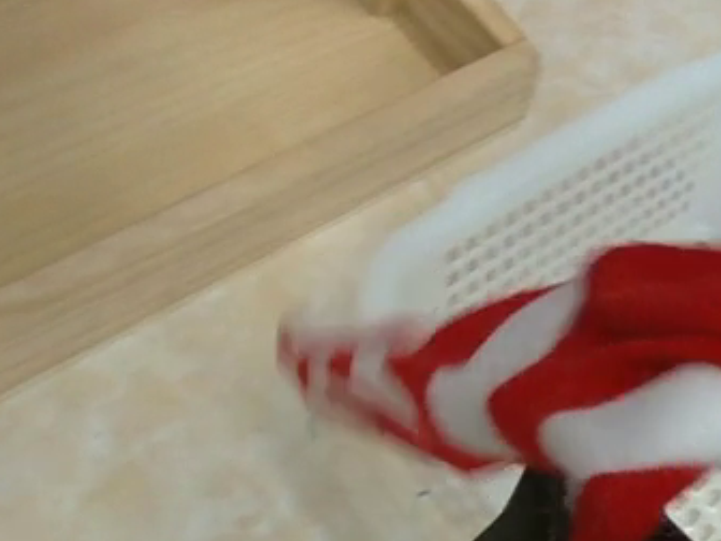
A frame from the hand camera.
The spot at (438, 125) — depth, in cm?
46.9 cm.

Tell me how far it is between the red-white striped sock at (629, 363) and the spot at (608, 157). [cm]
31.6 cm.

What's the distance to the red-white striped sock at (629, 363) from the camera position, in cm?
9.8 cm.

From where this photo was taken, how far away is the spot at (608, 157), in cm?
39.9 cm.

In this picture, how far from the camera is the spot at (267, 174), in cm?
43.1 cm.

how far apart the spot at (267, 174) and the spot at (629, 398)
[cm]
34.6 cm.

I'd like to know the distance between the spot at (280, 288) and the spot at (511, 275). [cm]
11.5 cm.

